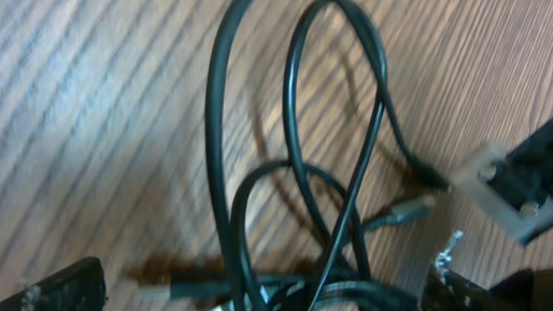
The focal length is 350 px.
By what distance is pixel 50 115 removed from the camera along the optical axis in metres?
0.136

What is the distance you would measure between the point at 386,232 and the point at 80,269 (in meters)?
0.161

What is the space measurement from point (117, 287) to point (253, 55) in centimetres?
12.1

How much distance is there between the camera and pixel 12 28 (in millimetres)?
131

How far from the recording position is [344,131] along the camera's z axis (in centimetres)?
18.9

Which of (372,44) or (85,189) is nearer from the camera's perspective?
(85,189)

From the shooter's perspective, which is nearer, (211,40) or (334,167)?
(211,40)

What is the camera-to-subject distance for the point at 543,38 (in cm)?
25.9

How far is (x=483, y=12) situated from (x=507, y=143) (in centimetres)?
9.0

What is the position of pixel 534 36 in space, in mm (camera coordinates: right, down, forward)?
(186, -86, 255)

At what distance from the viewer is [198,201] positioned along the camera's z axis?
158 mm

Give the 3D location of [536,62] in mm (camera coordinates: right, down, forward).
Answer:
(188, -67, 255)

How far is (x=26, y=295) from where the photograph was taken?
0.068 m

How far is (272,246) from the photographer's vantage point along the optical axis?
0.171 m

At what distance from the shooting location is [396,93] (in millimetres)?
203

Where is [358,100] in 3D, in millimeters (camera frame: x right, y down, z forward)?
(45, -30, 193)

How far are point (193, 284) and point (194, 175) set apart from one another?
0.048 metres

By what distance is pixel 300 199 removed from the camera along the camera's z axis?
0.178 meters

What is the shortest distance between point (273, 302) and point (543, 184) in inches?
4.77

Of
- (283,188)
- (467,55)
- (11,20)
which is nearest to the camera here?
(11,20)

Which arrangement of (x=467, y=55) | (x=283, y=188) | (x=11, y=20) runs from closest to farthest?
(x=11, y=20), (x=283, y=188), (x=467, y=55)

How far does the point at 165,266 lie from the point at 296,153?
79 millimetres

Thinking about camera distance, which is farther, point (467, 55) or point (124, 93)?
point (467, 55)
